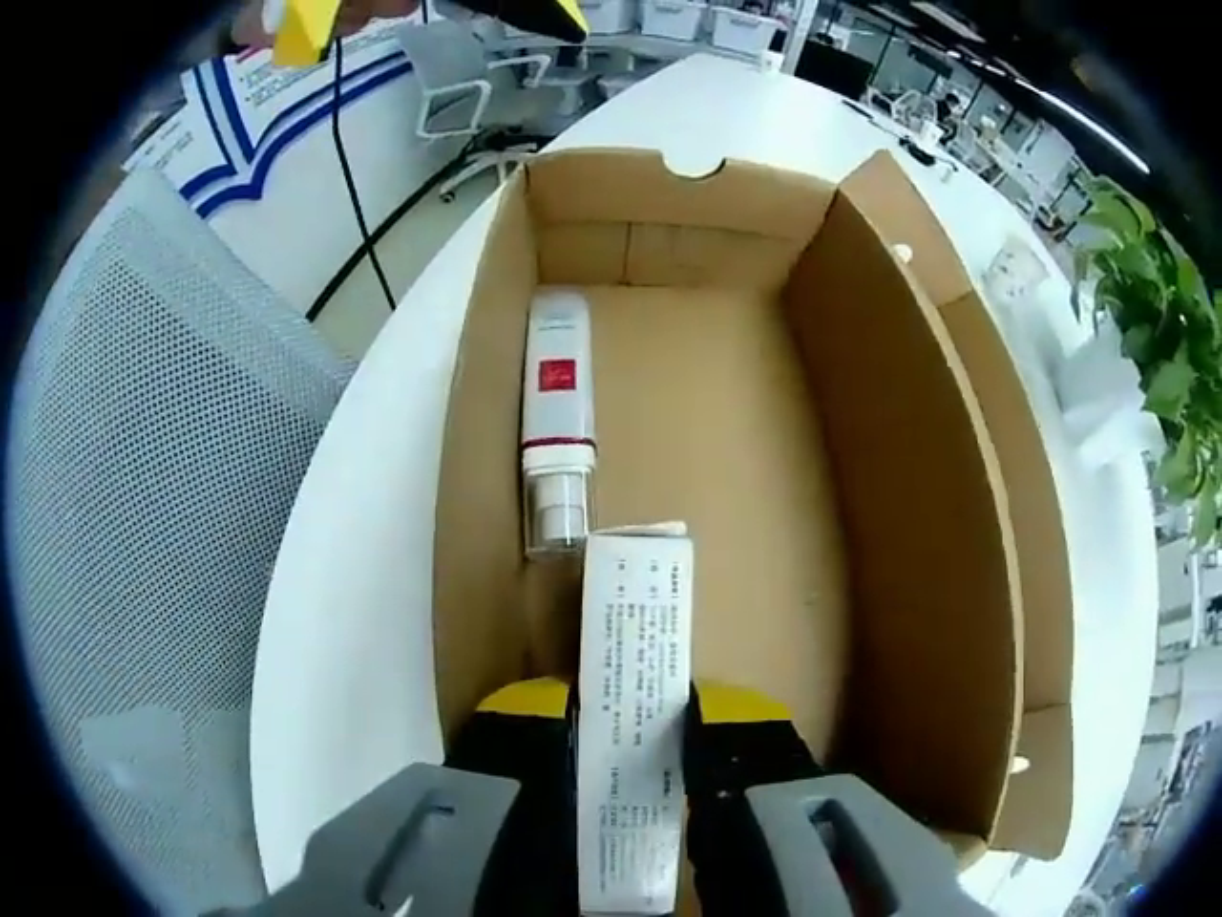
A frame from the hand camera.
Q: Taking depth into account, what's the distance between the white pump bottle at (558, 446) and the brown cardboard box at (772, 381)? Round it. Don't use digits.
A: Twelve centimetres.
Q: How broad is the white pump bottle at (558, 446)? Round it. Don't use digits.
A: Three centimetres.
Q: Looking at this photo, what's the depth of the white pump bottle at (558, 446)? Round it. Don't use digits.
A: Fifteen centimetres.
